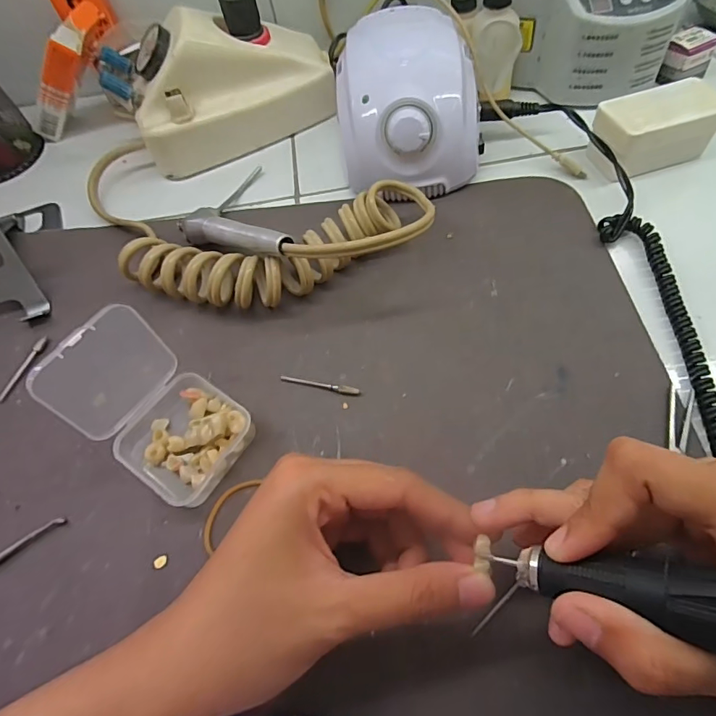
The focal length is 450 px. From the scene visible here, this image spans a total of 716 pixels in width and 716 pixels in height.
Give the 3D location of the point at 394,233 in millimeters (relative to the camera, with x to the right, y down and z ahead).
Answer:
(20, -69, 243)

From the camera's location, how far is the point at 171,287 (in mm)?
289

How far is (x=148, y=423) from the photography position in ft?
0.853

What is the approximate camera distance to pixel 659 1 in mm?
299

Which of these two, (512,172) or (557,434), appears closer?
(557,434)

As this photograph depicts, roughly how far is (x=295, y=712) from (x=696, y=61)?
51.2cm

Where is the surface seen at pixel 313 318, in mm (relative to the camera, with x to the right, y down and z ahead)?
(-28, -26, 292)

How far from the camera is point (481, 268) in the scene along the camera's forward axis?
0.294m

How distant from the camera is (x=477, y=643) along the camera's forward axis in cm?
20.2

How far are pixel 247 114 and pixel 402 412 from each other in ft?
0.895

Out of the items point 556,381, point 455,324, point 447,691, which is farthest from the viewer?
point 455,324

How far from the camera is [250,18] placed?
335 mm

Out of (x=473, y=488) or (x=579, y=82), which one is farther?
(x=579, y=82)

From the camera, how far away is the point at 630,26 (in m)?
0.301

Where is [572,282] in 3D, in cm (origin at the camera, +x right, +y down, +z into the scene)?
(13.9, -4.9, 28.2)

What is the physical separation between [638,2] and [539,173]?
0.463 ft

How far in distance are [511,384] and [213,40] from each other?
328 millimetres

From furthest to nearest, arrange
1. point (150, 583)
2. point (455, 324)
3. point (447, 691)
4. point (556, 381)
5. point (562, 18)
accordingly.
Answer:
point (562, 18), point (455, 324), point (556, 381), point (150, 583), point (447, 691)

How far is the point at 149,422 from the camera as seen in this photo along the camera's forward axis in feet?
0.855

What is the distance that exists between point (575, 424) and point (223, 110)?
0.339 m

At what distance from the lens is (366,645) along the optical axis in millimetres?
209

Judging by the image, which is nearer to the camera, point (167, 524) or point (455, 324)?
point (167, 524)

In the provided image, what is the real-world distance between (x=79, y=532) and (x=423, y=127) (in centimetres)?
29.9
